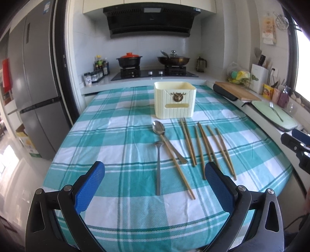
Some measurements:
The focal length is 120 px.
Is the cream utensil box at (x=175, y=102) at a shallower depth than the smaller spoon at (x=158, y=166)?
no
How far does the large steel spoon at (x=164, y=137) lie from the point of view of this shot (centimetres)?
39.1
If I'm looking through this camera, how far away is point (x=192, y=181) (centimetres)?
25.7
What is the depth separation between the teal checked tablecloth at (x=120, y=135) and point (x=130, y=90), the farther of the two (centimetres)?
40.8
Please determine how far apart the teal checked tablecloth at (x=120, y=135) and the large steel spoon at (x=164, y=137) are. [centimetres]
15.4
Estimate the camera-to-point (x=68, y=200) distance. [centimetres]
5.1
